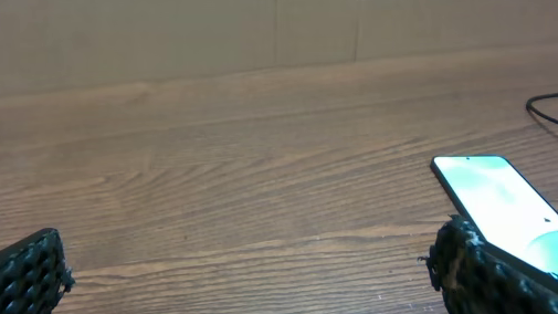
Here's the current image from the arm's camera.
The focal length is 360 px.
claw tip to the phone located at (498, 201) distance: 324 mm.
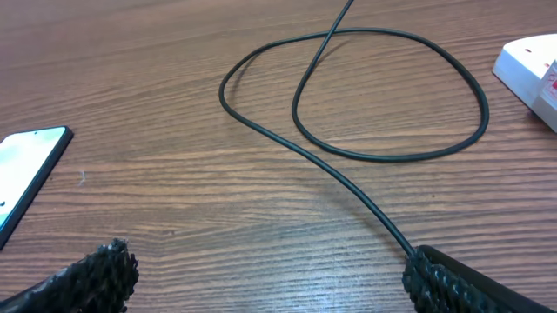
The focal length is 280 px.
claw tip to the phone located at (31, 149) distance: 302 mm.
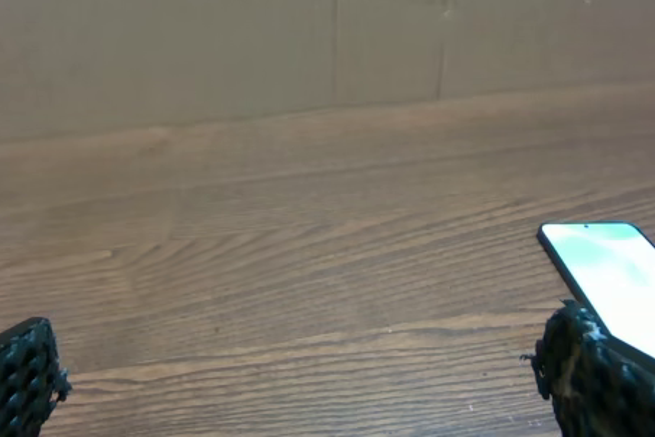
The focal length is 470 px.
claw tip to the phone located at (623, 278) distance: 327 mm.
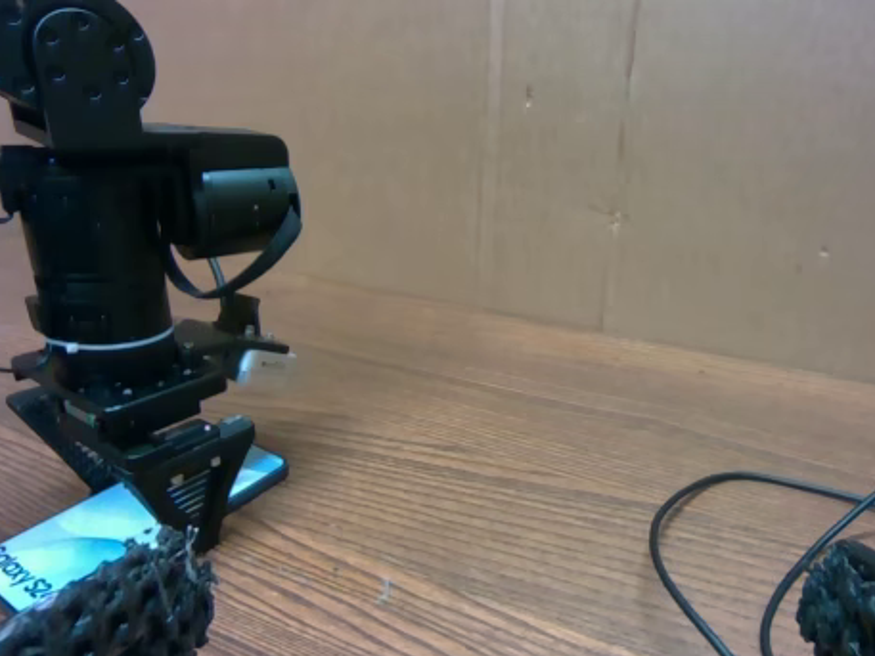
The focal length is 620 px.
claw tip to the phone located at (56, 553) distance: 351 mm.
